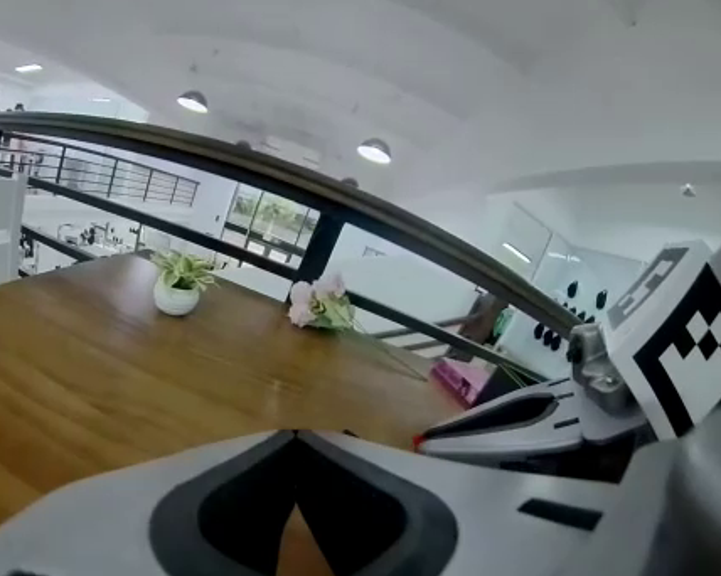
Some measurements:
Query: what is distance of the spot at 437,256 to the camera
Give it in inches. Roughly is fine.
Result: Approx. 25 inches
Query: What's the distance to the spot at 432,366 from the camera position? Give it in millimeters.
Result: Approx. 567 millimeters
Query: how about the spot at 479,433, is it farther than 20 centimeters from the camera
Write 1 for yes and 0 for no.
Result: 0
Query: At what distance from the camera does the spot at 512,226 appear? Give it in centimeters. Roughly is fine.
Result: Approx. 336 centimeters
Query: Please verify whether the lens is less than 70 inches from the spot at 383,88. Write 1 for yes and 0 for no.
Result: 0
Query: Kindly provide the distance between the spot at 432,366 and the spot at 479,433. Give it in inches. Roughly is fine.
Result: Approx. 18 inches
